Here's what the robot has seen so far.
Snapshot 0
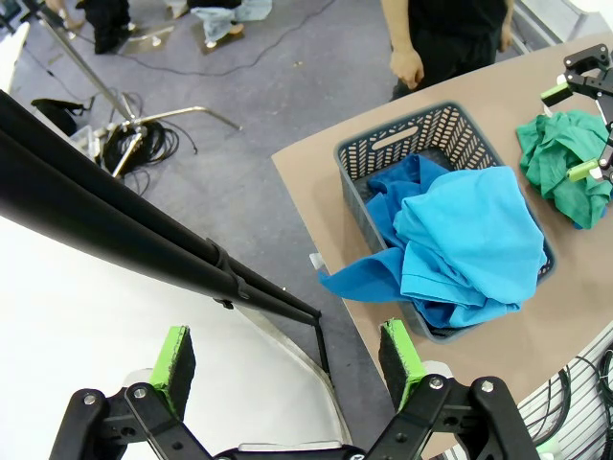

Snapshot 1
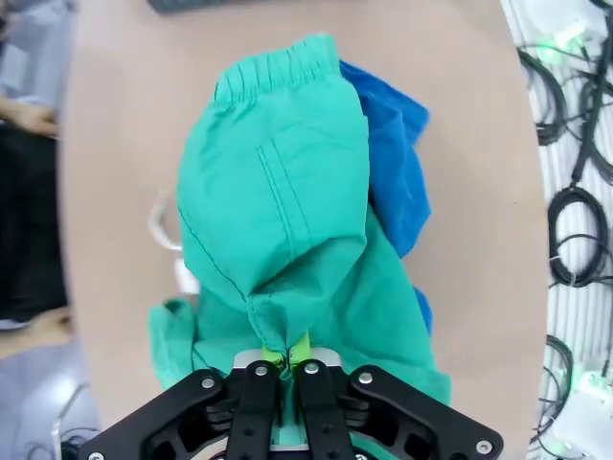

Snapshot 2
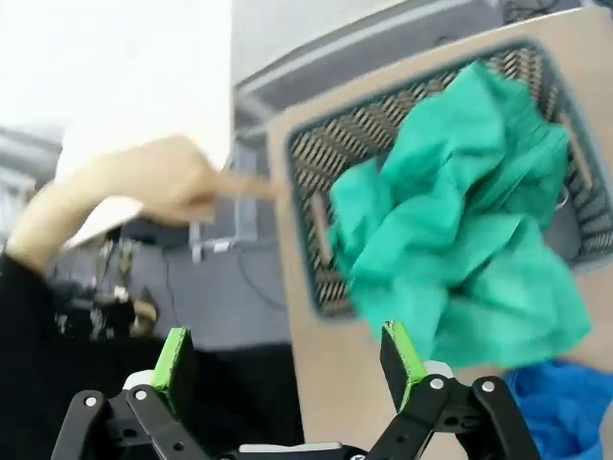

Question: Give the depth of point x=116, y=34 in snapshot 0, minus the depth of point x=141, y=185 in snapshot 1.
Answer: 167 cm.

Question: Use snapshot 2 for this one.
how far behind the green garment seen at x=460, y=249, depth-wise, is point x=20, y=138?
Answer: ~89 cm.

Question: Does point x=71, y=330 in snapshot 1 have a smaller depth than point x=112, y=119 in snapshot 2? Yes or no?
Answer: Yes.

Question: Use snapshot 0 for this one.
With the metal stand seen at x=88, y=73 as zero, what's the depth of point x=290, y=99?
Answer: ~59 cm.

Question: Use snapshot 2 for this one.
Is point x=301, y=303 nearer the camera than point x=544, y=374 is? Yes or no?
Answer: No.

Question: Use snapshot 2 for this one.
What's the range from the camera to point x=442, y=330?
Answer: ~25 cm.

